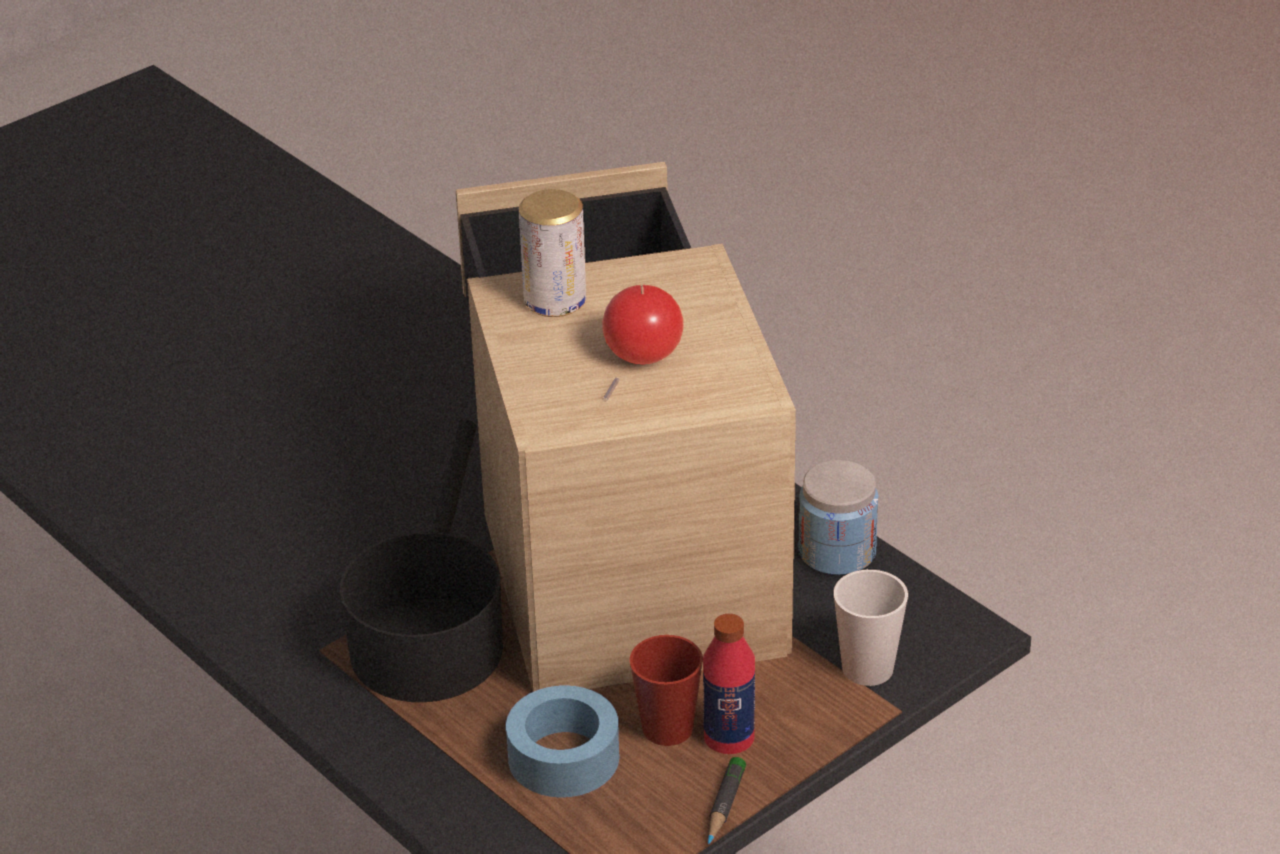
Compare the spot at (x=1238, y=14) with the marker at (x=726, y=795): which one is closer to the camera? The marker at (x=726, y=795).
How far away does the bottle at (x=729, y=688) sit from the point where this was shot? About 2.69 m.
How far would I have to move to get from the bottle at (x=729, y=688) to the spot at (x=208, y=423) in a straight line? About 0.85 m.
